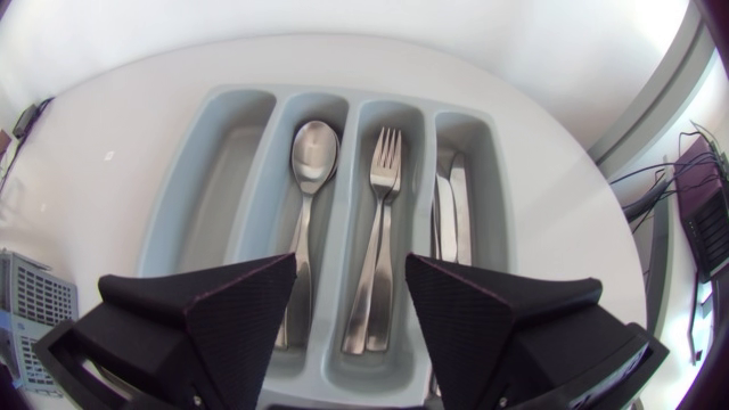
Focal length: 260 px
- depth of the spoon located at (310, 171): 0.23 metres
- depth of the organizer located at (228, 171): 0.24 metres
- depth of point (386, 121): 0.23 metres
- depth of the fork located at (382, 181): 0.23 metres
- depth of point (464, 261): 0.20 metres
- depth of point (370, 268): 0.20 metres
